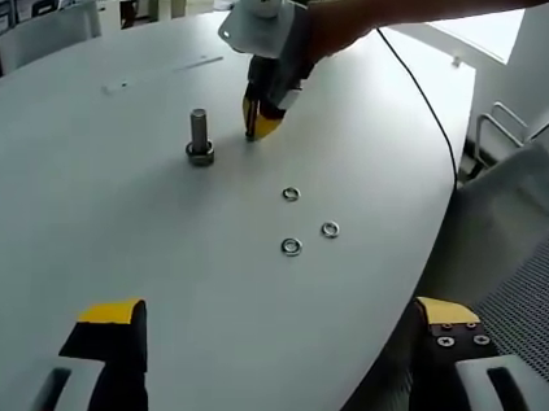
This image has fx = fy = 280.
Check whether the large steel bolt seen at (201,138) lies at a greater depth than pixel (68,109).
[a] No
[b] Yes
[a] No
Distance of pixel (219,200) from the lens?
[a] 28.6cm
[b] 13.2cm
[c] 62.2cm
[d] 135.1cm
[a] 28.6cm
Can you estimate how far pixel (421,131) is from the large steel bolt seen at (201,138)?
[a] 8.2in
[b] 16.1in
[b] 16.1in
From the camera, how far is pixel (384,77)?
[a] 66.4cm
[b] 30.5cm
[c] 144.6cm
[a] 66.4cm
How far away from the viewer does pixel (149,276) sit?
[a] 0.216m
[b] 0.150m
[a] 0.216m
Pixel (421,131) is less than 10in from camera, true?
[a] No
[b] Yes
[a] No
